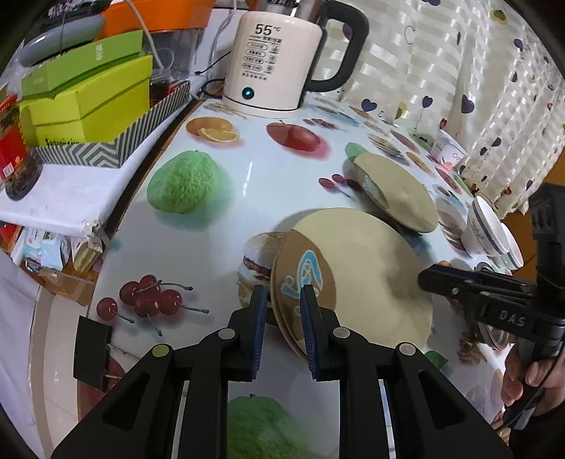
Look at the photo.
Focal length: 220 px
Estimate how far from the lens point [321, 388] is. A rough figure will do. 12 cm.
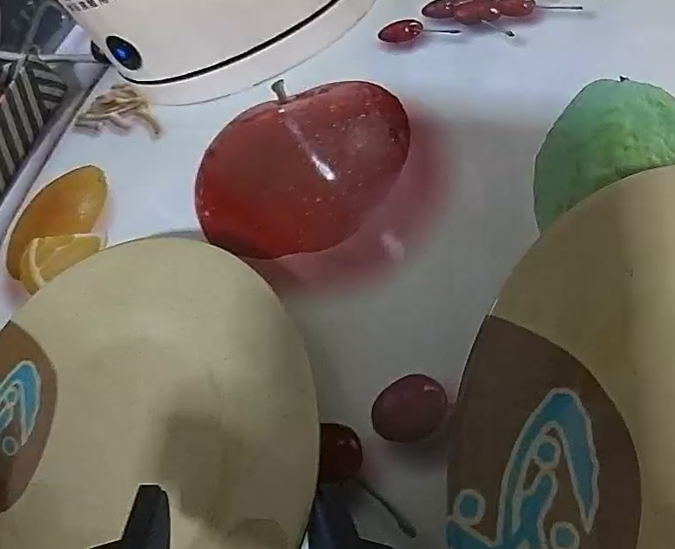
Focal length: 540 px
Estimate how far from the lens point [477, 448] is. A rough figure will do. 11 cm.
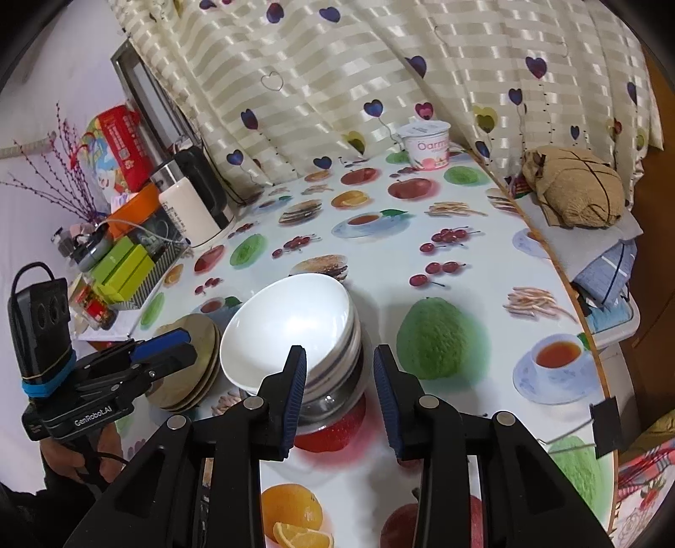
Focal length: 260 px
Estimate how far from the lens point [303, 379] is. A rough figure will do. 11 cm.
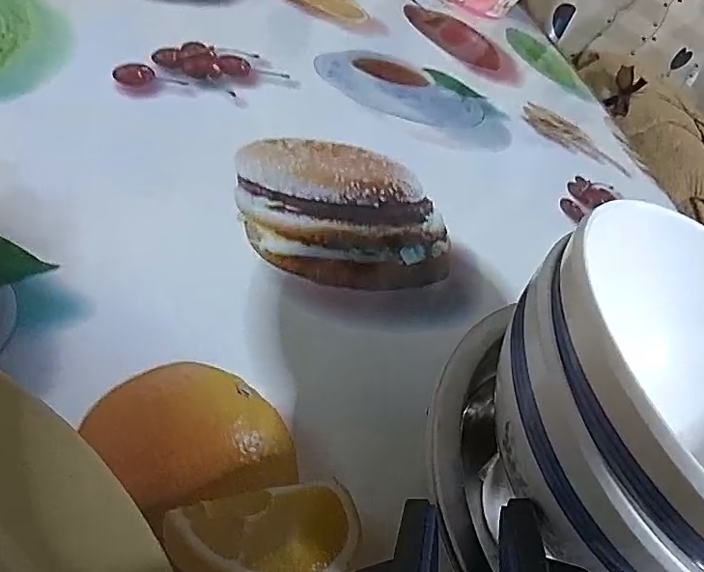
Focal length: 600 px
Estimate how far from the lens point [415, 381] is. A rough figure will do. 20 cm.
